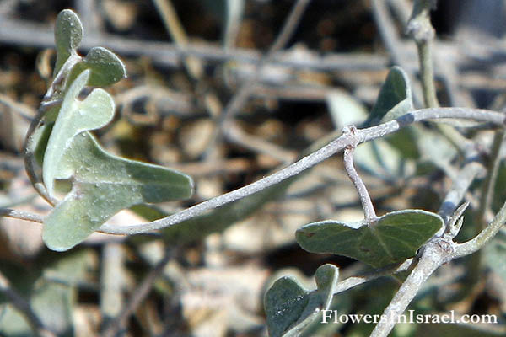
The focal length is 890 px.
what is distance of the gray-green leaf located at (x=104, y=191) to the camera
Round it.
Around 13 centimetres.
